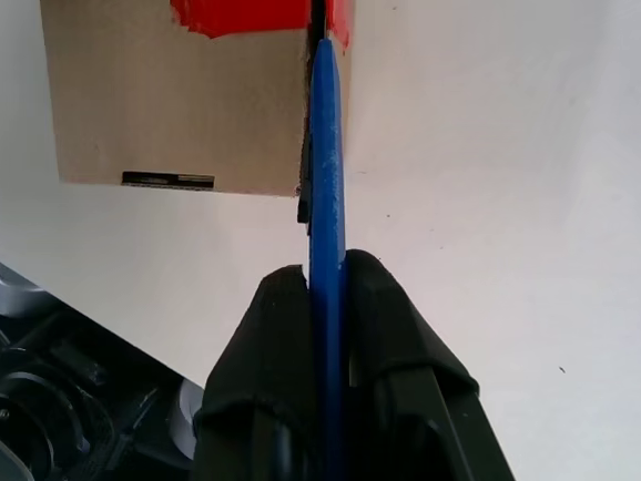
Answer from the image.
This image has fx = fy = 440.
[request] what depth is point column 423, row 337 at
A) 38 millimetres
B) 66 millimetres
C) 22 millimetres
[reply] B) 66 millimetres
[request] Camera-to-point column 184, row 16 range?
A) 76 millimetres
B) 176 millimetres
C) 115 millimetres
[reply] C) 115 millimetres
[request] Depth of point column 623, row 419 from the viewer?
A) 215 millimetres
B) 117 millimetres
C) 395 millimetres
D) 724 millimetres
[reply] A) 215 millimetres
